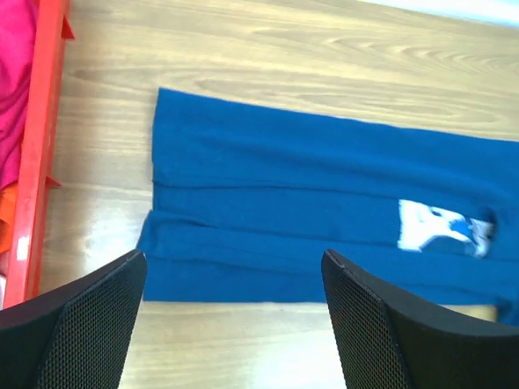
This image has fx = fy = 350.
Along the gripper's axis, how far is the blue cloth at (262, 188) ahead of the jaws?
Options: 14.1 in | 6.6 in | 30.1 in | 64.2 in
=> 6.6 in
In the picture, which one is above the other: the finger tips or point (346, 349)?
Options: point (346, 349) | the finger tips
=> the finger tips
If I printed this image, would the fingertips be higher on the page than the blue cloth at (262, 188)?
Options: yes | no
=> no
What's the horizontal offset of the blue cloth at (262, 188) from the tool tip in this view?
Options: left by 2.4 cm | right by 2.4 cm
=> right by 2.4 cm
